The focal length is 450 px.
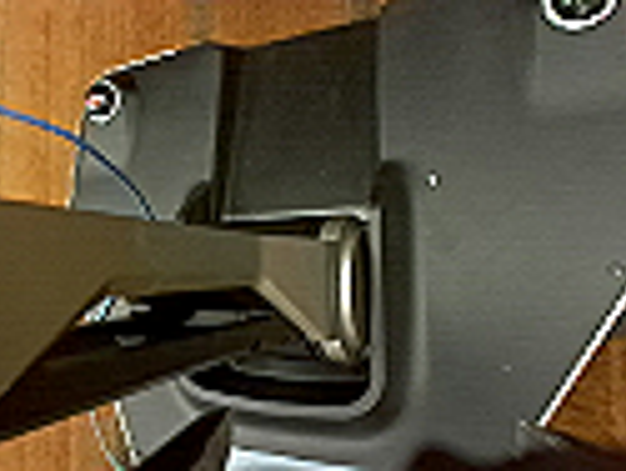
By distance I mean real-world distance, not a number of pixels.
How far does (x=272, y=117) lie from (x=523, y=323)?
0.338 metres

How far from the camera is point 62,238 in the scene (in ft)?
0.483

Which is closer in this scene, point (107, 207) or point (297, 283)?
point (297, 283)

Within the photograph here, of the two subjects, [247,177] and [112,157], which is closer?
[247,177]

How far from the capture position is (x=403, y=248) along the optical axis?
0.383 metres

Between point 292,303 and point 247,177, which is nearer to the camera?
point 292,303

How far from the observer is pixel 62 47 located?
1027 millimetres

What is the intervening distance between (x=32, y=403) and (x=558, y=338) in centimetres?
34.4

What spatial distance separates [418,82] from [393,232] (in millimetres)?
150

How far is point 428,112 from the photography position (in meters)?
0.416

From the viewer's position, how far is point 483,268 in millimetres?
375

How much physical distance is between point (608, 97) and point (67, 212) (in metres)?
0.398

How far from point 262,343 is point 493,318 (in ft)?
0.636

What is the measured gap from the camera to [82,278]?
0.152 meters

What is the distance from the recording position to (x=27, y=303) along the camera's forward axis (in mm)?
135

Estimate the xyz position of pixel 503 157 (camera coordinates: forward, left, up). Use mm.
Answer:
(387, -161, 66)

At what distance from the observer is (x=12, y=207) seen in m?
0.133

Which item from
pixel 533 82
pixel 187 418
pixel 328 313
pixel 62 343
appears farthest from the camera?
pixel 187 418

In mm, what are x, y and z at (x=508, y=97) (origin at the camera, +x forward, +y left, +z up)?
(394, -169, 119)

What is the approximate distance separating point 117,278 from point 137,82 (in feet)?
1.593

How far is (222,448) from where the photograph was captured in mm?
114

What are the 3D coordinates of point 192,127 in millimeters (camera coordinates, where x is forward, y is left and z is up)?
(524, 140, 126)

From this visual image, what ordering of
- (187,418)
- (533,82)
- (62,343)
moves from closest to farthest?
(62,343), (533,82), (187,418)
